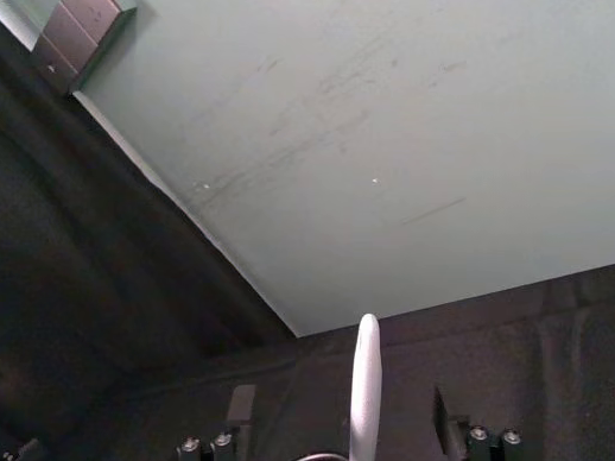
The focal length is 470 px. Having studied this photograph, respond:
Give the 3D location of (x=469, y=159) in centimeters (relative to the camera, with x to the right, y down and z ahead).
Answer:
(23.3, -10.1, 66.6)

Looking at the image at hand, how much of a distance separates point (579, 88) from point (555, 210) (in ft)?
0.59

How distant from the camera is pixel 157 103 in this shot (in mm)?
844

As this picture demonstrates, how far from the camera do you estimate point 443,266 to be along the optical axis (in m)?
0.80

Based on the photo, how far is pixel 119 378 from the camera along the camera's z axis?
3.026 ft

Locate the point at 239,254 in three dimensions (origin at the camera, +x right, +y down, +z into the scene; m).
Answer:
(-0.146, 0.052, 1.007)

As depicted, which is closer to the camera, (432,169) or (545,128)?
(545,128)

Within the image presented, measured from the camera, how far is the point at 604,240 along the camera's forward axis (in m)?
0.66

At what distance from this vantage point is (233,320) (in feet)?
3.33

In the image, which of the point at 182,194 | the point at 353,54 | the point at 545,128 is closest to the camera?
the point at 545,128

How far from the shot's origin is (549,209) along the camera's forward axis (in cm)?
66.2

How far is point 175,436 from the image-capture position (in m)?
0.57

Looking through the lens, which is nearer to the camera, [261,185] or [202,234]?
[261,185]

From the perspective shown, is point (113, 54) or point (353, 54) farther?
point (113, 54)

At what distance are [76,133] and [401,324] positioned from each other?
0.74 metres

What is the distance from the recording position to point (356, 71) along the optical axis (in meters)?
0.66

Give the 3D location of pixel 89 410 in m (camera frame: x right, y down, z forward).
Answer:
(-0.408, 0.337, 0.878)

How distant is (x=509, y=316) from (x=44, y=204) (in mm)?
833

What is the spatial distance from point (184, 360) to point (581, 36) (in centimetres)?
89.1

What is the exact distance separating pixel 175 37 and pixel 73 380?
2.151 ft

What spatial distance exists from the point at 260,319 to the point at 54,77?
0.62m

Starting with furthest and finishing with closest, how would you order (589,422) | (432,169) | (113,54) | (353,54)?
(113,54), (432,169), (353,54), (589,422)

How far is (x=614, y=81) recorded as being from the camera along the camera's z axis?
0.54 meters
